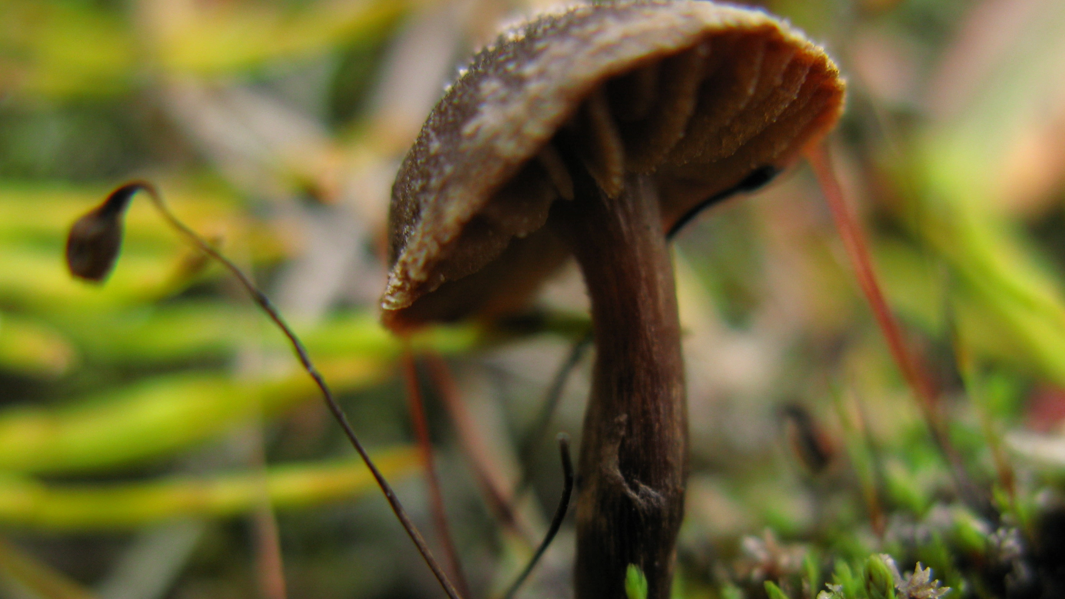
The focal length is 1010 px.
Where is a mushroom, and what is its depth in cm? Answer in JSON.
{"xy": [617, 210], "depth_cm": 3.4}
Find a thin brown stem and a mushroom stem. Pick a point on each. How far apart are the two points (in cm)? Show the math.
Thin brown stem: at (883, 312), depth ~ 4.3 cm
Mushroom stem: at (628, 407), depth ~ 3.5 cm
Offset in the image plane ~ 1.2 cm
Depth offset = 4.3 - 3.5 = 0.8 cm
Distance = sqrt(offset in the image plane**2 + depth offset**2) = sqrt(1.2**2 + 0.8**2) = 1.4 cm
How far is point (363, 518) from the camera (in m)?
0.071
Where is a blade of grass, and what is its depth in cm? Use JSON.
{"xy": [113, 423], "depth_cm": 5.7}
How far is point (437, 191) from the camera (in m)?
0.030
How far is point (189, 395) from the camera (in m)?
0.056
